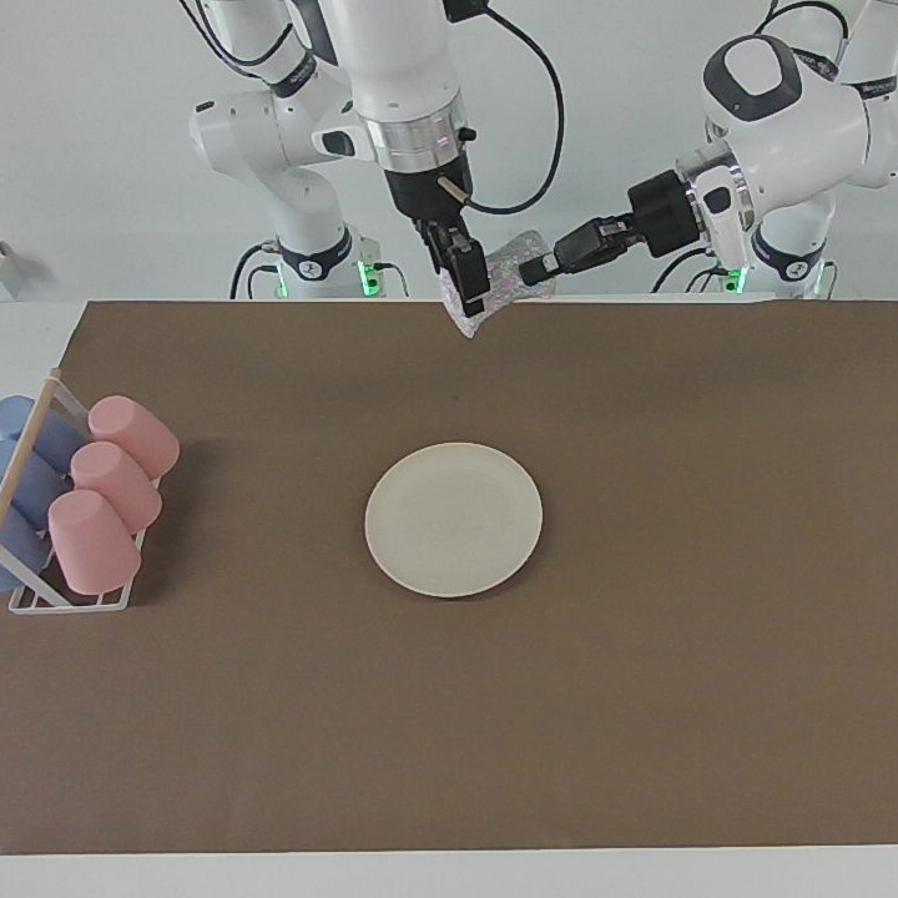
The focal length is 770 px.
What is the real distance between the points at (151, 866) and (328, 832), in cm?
17.4
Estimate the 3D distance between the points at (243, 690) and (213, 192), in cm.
132.1
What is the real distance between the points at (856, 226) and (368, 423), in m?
1.424
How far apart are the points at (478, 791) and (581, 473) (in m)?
0.427
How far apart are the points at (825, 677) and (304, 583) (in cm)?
63.8
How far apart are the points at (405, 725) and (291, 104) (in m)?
0.842
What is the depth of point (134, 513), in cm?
90.5
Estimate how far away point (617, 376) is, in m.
1.165
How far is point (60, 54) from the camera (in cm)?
150.0
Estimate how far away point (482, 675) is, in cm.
88.9
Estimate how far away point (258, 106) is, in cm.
108.0
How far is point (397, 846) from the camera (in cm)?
78.0
